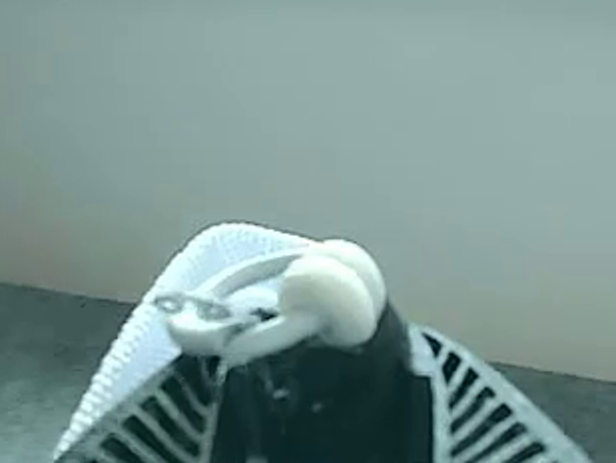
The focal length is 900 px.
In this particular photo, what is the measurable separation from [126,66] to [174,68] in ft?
0.10

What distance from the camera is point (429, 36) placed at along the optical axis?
469mm

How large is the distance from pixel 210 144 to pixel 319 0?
0.12 metres

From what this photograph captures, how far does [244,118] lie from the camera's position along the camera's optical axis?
528mm

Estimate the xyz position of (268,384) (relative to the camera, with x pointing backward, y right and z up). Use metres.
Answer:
(-0.118, -0.005, -0.020)

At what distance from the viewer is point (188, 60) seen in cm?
52.2

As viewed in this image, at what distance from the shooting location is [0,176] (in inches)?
24.04

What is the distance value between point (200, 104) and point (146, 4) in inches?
2.53

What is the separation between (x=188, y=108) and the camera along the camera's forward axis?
53.7 cm

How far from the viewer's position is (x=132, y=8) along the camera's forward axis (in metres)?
0.52

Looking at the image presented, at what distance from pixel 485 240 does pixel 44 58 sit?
0.29 metres

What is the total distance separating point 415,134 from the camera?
19.58 inches

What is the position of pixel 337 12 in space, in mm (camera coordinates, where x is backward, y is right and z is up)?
(-479, 16, 118)

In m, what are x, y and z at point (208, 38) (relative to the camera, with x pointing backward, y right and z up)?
(-0.512, -0.057, 0.110)

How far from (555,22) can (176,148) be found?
0.24m

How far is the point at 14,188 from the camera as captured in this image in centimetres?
61.3

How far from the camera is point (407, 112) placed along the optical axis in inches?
19.40
